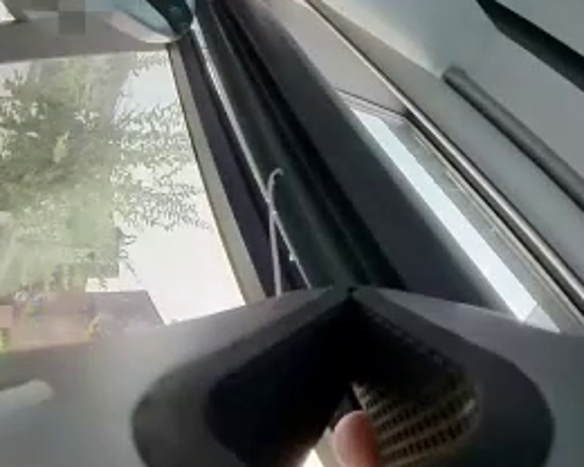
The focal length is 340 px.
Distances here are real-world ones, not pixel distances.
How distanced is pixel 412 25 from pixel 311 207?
620 mm

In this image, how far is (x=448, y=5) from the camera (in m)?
0.573

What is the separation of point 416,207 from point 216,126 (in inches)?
7.14

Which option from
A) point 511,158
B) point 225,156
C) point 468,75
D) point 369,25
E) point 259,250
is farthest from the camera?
point 468,75

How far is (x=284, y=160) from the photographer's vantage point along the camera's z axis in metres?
0.213

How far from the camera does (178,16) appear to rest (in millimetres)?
177

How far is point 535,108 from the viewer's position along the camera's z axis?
650 mm

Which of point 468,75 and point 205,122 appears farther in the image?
point 468,75

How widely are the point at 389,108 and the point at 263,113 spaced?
669 mm

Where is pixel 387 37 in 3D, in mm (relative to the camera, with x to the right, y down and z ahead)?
(192, -397, 599)

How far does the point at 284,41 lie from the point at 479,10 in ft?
2.139

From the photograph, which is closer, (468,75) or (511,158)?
(511,158)

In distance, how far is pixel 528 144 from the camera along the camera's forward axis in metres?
0.649

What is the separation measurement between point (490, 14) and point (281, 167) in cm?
109.3

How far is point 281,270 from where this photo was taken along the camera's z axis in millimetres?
205

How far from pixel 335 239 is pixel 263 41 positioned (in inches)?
8.35

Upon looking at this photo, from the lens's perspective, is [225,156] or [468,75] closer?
[225,156]

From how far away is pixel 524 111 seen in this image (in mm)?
669

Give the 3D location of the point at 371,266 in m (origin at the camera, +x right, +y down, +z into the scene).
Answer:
(0.042, 0.018, 0.184)

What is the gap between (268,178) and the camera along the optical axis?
210 millimetres

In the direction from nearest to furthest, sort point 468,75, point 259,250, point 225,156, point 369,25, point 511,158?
point 259,250, point 225,156, point 369,25, point 511,158, point 468,75

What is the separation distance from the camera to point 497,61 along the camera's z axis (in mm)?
704

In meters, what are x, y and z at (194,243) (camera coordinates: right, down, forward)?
(-0.075, 0.009, 0.273)
